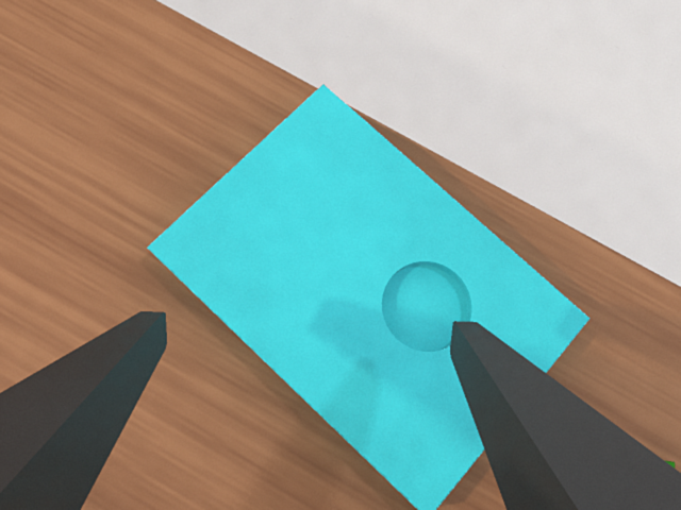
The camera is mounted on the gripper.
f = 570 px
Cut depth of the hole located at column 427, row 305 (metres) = 0.006
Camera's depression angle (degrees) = 76
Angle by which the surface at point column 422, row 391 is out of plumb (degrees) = 90
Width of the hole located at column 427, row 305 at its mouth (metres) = 0.033
